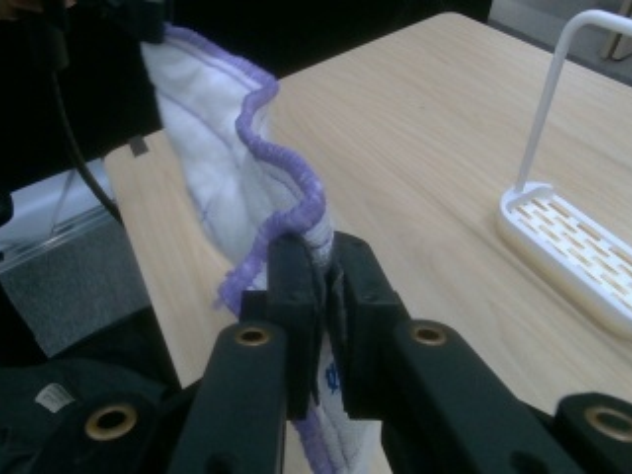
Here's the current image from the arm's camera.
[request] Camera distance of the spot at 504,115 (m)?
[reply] 0.53 meters
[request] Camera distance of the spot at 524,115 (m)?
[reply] 0.53 meters
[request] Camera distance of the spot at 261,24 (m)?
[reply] 1.10 meters
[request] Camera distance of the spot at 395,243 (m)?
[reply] 0.42 meters
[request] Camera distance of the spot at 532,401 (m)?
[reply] 0.32 meters
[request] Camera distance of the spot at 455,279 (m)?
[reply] 0.39 meters
